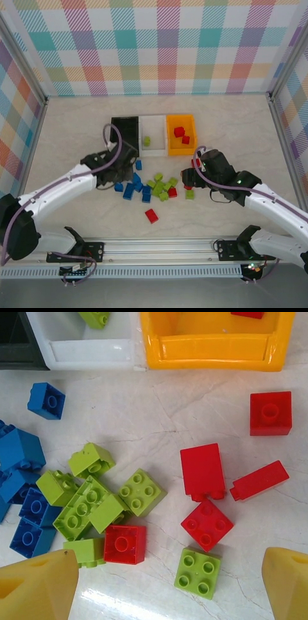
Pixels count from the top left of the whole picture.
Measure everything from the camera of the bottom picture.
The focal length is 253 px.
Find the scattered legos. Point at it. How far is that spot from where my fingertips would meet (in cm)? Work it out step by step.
Where the fingertips would meet: at (169, 561), depth ≈ 9.3 cm
Scattered legos: at (136, 493), depth ≈ 22.8 cm
Ahead = object depth - fingertip depth = 22.8 - 9.3 = 13.5 cm
Right of the fingertips ≈ -2.7 cm
Down from the fingertips ≈ -1.1 cm
Distance = √(ahead² + right² + down²) = √(13.5² + (-2.7)² + (-1.1)²) = 13.8 cm
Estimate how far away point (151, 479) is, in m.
0.231
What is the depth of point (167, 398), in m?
0.260
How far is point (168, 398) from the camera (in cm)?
26.0
